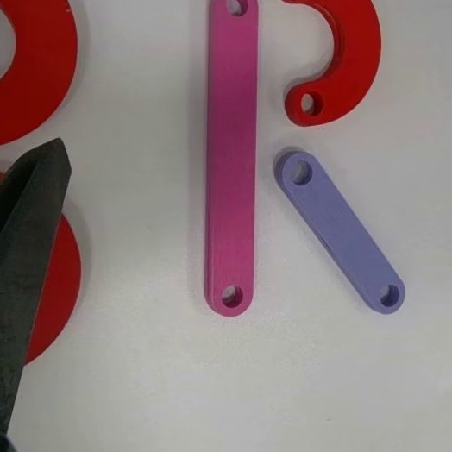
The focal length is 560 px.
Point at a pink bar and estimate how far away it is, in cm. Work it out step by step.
Position in the image: (234, 26)
Edge pixels: (207, 149), (255, 150)
Size in the image = √((255 - 207)² + (150 - 149)²) = 48 px
True size ≈ 1.9 cm
Distance = focal length × true size / size in the image = 560 × 1.9 / 48 = 22.2 cm
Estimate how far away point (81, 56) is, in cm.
20.1
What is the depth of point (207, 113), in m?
0.22
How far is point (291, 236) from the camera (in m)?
0.24
